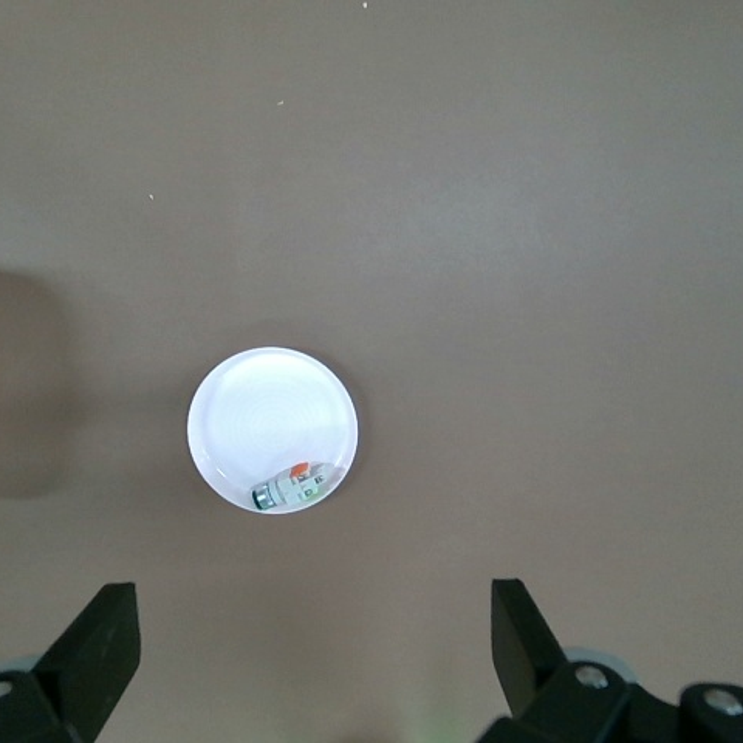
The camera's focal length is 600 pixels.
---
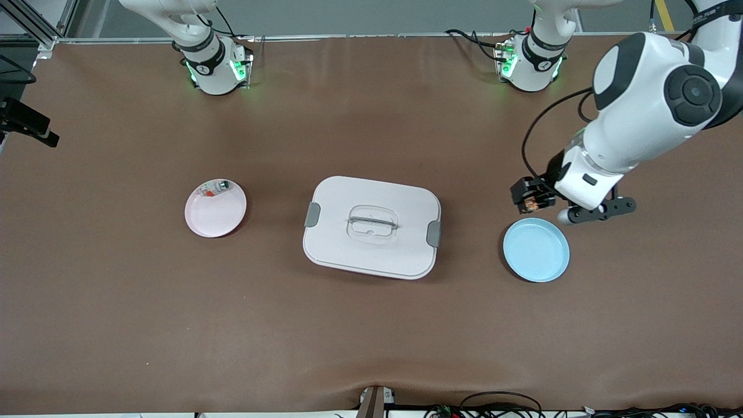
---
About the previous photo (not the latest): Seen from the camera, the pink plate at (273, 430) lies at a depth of 659 millimetres.
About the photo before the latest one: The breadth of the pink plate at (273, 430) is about 185 millimetres.
